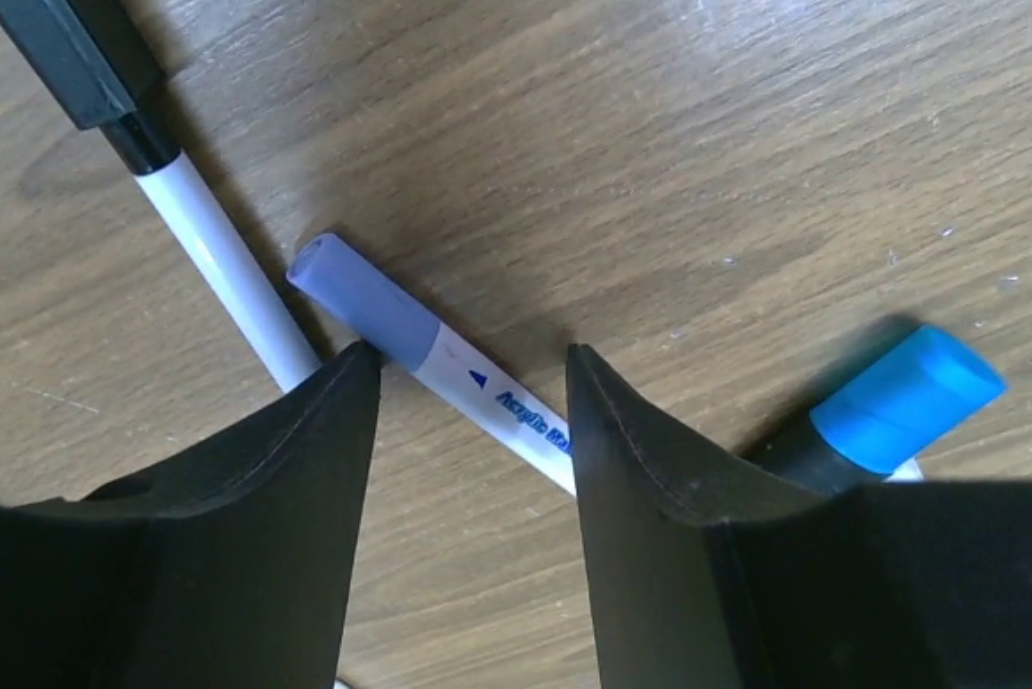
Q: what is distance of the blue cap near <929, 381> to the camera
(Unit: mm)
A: 146 millimetres
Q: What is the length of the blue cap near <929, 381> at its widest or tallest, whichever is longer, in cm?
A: 3.5 centimetres
